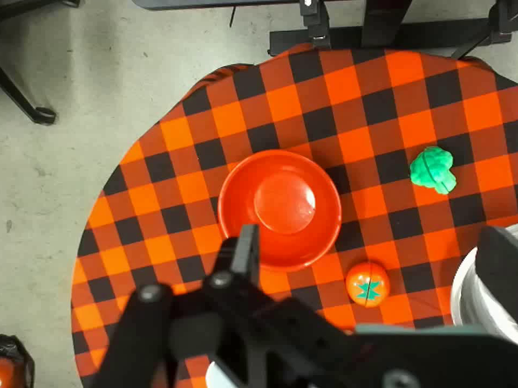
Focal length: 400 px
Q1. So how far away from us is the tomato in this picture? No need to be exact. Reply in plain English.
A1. Estimated at 21 inches.

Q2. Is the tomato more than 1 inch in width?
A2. yes

